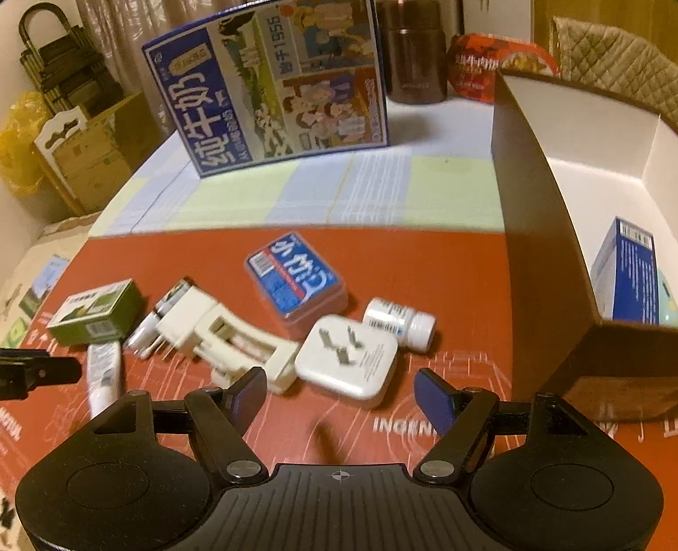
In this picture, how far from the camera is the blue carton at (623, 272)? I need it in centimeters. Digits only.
15.4

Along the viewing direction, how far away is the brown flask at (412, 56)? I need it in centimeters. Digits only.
43.8

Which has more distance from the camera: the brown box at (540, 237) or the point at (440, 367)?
point at (440, 367)

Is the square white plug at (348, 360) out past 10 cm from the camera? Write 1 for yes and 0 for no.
1

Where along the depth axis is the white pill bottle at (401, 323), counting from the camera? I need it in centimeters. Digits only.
21.1

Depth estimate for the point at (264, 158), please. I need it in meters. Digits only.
0.424

